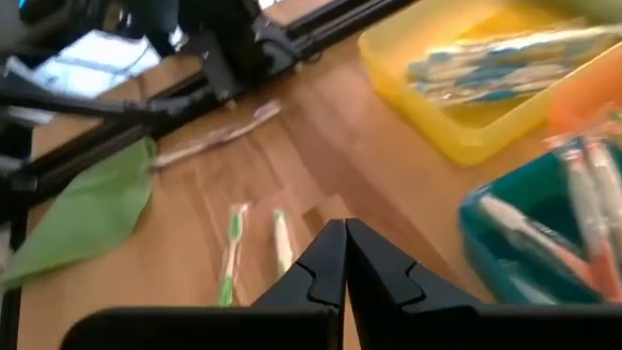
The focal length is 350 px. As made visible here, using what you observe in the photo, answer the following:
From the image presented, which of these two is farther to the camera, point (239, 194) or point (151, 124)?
point (151, 124)

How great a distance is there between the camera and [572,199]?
0.24m

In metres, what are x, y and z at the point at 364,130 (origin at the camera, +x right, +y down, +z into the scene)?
(0.061, -0.052, 0.396)

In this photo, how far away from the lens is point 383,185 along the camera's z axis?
35.0 centimetres

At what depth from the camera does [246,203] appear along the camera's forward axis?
38.1cm

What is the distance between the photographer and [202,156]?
1.438 feet

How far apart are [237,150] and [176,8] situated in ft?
0.67

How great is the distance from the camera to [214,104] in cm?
47.7

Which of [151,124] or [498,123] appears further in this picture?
[151,124]

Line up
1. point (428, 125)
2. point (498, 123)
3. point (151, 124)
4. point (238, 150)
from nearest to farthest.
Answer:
point (498, 123), point (428, 125), point (238, 150), point (151, 124)

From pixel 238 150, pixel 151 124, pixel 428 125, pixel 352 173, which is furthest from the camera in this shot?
pixel 151 124

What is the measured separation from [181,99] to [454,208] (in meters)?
0.38

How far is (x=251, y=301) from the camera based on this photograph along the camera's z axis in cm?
31.9

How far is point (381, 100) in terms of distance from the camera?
41.5 cm

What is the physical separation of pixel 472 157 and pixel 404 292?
29.4cm

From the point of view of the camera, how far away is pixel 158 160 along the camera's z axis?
446 mm

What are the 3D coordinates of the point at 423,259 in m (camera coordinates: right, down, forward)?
(0.098, 0.073, 0.300)

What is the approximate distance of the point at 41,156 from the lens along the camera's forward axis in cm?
49.4

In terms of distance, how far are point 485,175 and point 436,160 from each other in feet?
0.16

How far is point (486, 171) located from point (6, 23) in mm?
893

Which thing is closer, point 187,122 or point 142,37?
point 142,37

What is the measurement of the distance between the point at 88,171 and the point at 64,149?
0.233 feet

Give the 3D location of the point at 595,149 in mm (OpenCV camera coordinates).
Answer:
(200, -18, 238)
